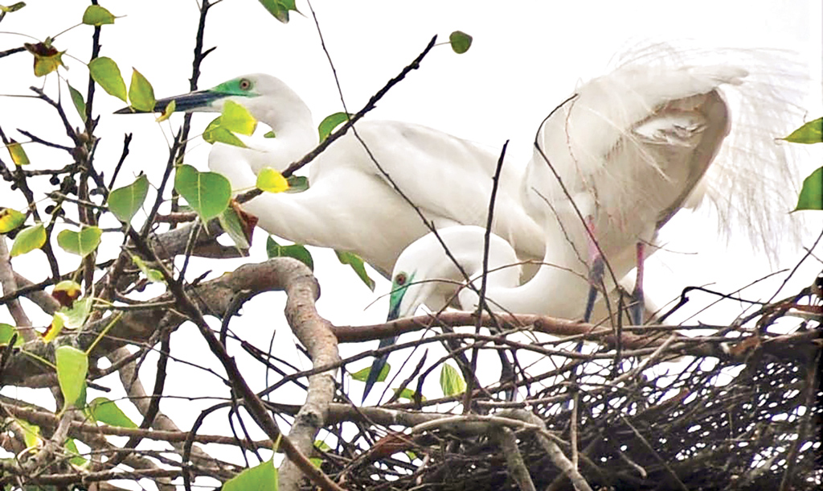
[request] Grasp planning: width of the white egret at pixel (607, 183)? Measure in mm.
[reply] 247 millimeters
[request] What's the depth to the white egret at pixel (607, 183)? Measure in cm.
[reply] 220.4 centimeters
